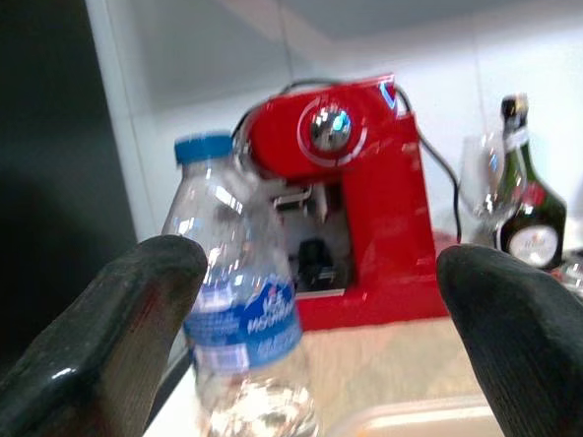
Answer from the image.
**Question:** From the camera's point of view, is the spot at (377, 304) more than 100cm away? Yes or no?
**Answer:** No

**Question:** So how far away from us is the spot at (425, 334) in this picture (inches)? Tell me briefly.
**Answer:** Looking through the camera, the spot at (425, 334) is about 16.4in away.

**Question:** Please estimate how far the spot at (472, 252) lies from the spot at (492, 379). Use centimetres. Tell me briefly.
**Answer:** The spot at (472, 252) and the spot at (492, 379) sit about 2.7cm from each other.

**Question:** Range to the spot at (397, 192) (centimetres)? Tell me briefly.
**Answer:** In camera coordinates, the spot at (397, 192) has a depth of 44.6cm.

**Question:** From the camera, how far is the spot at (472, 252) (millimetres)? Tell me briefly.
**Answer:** The distance between the lens and the spot at (472, 252) is 92mm.

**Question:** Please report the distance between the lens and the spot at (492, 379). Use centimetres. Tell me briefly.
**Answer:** From where the picture was taken, the spot at (492, 379) is about 7.9cm away.

